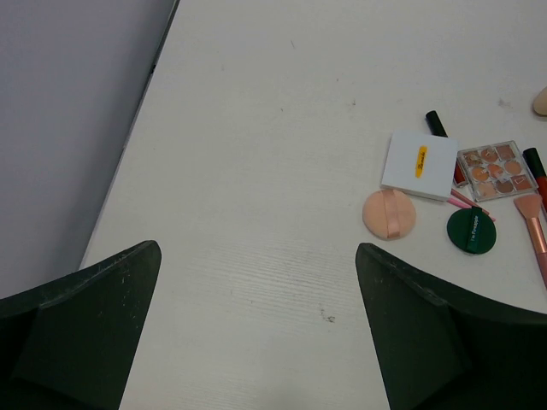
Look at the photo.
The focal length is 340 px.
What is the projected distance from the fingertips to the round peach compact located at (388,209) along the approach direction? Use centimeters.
15.5 centimeters

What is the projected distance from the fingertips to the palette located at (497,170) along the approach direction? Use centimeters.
20.2 centimeters

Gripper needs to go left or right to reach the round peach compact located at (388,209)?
right

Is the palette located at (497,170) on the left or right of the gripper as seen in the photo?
right

